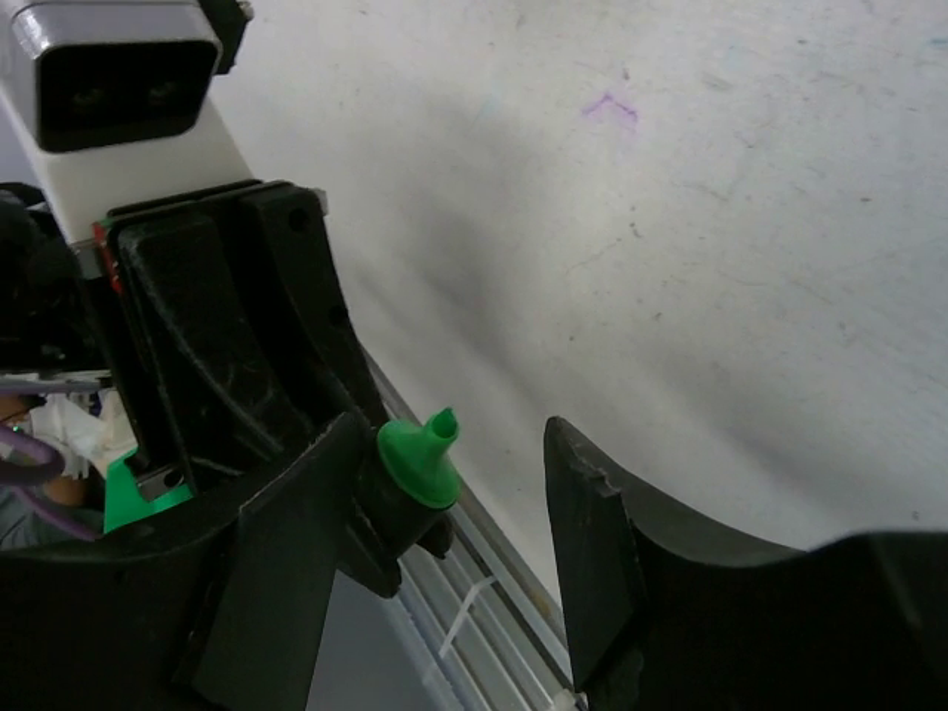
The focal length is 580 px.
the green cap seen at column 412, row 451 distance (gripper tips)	13 millimetres.
